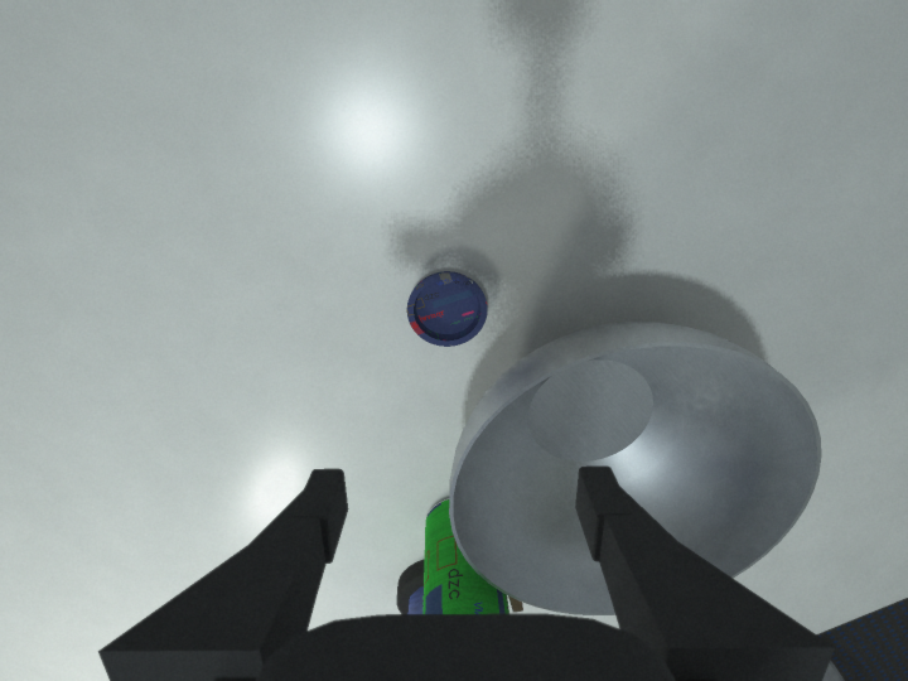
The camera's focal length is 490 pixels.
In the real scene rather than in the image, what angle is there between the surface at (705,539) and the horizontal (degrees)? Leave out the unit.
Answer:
71
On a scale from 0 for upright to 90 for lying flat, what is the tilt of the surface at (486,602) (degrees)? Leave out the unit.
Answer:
0
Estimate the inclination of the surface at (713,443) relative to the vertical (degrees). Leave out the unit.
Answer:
42
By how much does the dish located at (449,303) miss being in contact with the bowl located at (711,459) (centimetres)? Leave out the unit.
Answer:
3.8
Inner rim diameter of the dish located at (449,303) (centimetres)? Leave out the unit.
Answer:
4.7
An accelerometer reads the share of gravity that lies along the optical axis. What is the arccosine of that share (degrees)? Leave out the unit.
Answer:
28
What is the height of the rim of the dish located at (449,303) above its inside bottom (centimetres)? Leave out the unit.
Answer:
0.7
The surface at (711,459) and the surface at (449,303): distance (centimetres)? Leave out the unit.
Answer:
24.1
